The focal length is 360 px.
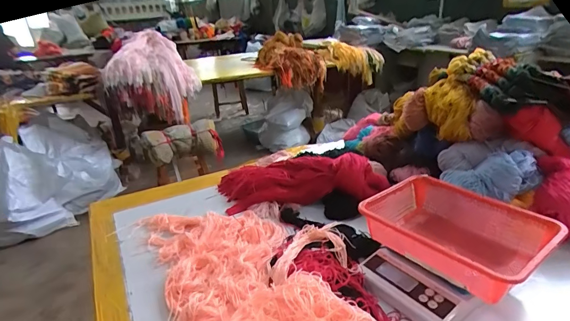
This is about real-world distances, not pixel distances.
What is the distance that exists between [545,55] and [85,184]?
2.95 meters

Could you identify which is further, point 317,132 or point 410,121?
point 317,132

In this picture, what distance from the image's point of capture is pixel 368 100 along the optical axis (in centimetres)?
285.5

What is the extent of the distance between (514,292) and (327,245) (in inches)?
11.64

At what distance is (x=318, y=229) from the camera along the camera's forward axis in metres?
0.64

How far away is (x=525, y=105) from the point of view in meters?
0.69

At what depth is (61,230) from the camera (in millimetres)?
2034

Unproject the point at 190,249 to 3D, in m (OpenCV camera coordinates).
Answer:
(-0.178, 0.167, 0.668)

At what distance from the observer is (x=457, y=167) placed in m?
0.73

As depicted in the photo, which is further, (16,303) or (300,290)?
(16,303)

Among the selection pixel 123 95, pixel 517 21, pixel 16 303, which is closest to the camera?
pixel 16 303

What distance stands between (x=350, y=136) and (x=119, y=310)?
782 mm

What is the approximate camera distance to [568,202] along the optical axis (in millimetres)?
613

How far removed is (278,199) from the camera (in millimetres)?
804

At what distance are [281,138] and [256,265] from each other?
1932mm

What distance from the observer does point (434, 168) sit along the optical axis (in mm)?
809

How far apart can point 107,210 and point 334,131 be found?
2195 mm

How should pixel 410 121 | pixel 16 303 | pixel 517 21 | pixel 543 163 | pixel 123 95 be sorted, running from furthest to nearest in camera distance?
pixel 517 21, pixel 123 95, pixel 16 303, pixel 410 121, pixel 543 163

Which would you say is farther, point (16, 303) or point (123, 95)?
point (123, 95)

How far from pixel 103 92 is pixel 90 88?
82 mm

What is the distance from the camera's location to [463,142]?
0.76m

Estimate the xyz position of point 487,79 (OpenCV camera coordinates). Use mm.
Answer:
(429, -171, 757)

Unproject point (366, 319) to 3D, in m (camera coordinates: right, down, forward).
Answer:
(0.101, 0.199, 0.446)
